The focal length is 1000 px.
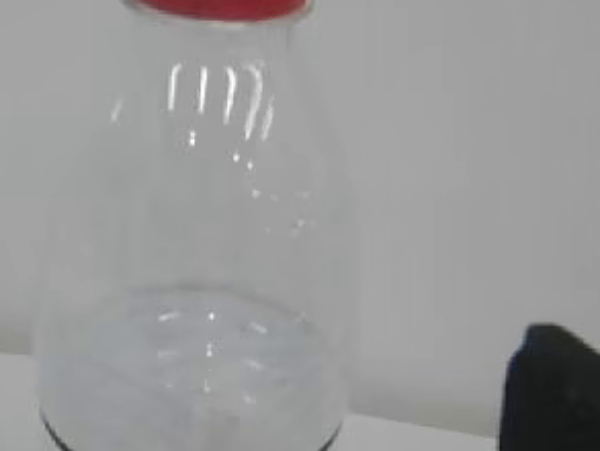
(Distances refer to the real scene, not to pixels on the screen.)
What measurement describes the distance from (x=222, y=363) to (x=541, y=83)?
196 mm

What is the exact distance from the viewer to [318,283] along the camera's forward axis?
1.278 ft

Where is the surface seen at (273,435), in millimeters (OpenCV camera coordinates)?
(-5, 38, 188)

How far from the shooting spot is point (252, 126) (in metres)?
0.364

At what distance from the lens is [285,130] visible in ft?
1.192

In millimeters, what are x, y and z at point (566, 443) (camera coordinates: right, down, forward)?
(26, 21, 103)

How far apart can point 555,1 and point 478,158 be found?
6.1 centimetres

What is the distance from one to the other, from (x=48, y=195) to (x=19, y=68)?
53mm

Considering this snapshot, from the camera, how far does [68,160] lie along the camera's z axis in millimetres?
382

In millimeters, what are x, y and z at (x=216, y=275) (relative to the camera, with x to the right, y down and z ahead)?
(-16, 10, 192)

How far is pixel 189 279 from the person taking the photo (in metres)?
0.188

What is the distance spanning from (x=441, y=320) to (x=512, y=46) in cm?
11.1

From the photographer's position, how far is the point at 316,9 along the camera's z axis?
34.0 cm

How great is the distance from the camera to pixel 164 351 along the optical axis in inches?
7.32

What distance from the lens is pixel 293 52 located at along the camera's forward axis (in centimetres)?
34.8

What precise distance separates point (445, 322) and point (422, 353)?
0.017m

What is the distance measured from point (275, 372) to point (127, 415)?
0.028 m

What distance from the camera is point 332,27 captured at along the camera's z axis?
342 millimetres
